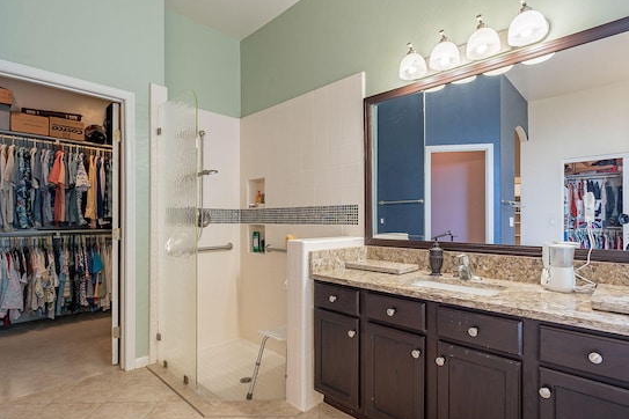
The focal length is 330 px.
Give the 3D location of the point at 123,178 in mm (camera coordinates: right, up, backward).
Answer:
(-1456, 232, -2657)

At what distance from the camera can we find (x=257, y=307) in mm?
3195

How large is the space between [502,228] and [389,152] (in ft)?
2.87

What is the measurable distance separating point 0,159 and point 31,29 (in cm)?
172

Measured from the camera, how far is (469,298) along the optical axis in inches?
52.3

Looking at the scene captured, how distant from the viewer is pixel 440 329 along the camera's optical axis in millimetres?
1431

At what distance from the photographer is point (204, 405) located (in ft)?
6.91

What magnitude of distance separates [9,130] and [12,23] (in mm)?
1850

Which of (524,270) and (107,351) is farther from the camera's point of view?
(107,351)

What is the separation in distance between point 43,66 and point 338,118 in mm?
1969

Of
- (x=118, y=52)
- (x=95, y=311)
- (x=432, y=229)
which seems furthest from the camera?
(x=95, y=311)

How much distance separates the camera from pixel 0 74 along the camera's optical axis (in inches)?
86.3

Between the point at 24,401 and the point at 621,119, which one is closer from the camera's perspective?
the point at 621,119

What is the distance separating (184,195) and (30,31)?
4.50ft

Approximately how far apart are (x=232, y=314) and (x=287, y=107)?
81.5 inches

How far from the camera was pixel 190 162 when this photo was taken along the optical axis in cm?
233

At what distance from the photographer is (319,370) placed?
6.48ft

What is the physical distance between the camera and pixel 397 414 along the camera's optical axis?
1586mm

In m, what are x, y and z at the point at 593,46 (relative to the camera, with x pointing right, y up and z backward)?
(1.25, 0.73, -1.45)

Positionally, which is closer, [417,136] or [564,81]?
[564,81]

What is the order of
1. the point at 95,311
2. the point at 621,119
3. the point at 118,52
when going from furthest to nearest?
1. the point at 95,311
2. the point at 118,52
3. the point at 621,119

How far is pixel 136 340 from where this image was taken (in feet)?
8.70

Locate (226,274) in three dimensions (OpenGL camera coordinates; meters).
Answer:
(-0.86, -0.65, -3.35)
